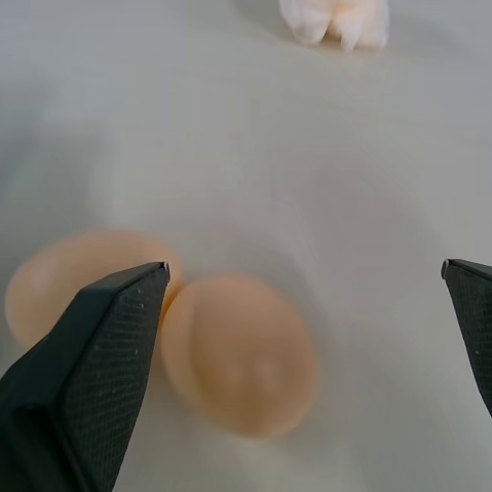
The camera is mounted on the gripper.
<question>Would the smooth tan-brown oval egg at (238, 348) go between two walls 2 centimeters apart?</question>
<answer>no</answer>
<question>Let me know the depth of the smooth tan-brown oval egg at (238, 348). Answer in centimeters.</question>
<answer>That's 11.1 centimeters.</answer>
